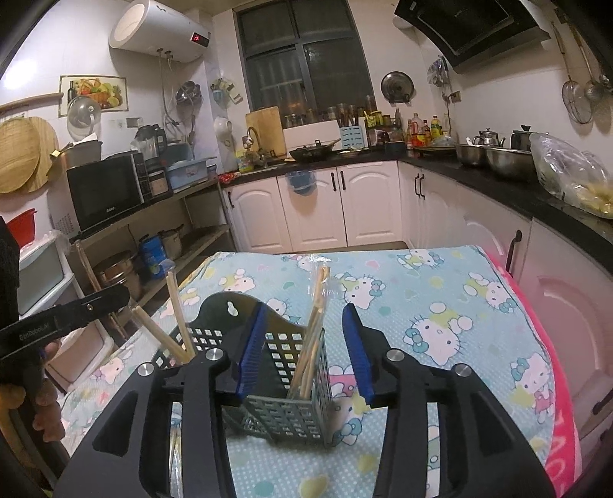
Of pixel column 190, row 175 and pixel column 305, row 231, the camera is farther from pixel column 305, row 231.
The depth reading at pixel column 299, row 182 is 5 feet.
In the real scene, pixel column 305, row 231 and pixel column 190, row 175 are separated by 3 feet, point to point.
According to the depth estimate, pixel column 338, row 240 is 6 feet from the camera.
